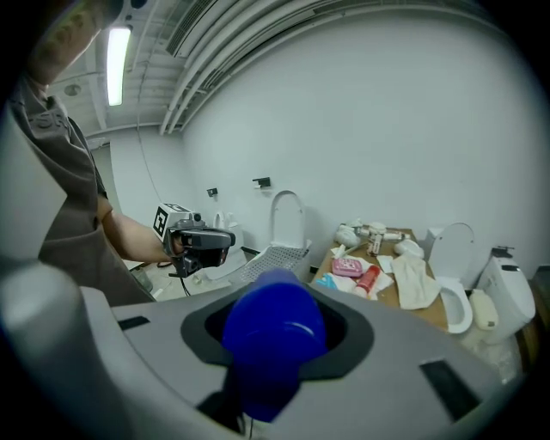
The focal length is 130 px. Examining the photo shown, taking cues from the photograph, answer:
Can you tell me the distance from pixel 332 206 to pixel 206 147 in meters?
2.026

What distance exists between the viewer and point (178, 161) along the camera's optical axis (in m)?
2.201

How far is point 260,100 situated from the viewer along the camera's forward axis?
1.041 meters

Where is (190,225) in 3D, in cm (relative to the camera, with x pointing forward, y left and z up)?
(25.6, 19.3, -1.3)

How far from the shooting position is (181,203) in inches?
93.57

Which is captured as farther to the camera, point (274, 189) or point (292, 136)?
point (274, 189)

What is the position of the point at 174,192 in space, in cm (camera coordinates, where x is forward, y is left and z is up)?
(223.5, 213.6, 55.6)

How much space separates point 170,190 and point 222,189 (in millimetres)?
1391

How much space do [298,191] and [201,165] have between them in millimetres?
1864

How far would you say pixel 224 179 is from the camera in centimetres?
174.1

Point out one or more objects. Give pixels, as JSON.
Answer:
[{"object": "blue bottle", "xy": [272, 331]}]

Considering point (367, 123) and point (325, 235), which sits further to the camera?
point (325, 235)

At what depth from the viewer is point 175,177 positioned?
2219mm

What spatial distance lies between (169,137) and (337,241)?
3406 millimetres

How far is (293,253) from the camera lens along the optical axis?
1.023 m

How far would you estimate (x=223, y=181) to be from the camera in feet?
5.841

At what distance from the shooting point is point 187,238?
227 mm

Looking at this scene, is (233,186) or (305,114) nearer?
(305,114)
